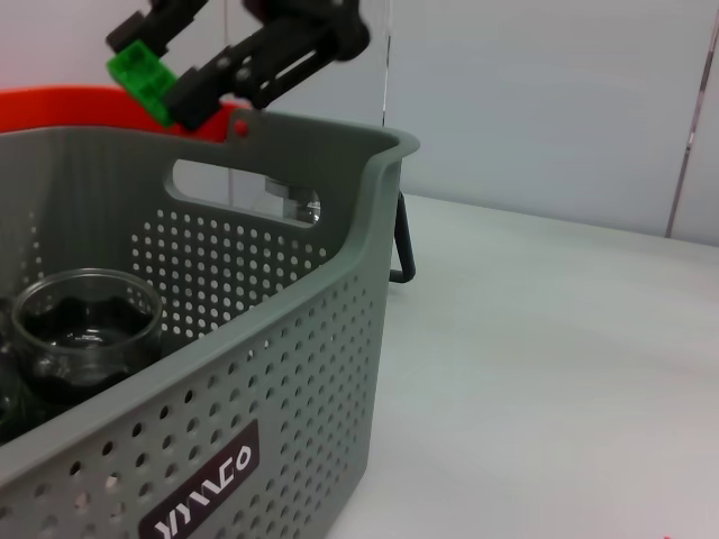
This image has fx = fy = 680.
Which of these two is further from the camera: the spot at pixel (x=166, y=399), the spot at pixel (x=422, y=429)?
spot at pixel (x=422, y=429)
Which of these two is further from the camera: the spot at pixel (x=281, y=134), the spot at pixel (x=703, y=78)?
spot at pixel (x=703, y=78)
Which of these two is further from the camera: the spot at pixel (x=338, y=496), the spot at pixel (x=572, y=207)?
spot at pixel (x=572, y=207)
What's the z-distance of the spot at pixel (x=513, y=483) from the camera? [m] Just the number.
0.394
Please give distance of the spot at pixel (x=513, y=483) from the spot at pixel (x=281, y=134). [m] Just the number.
0.239
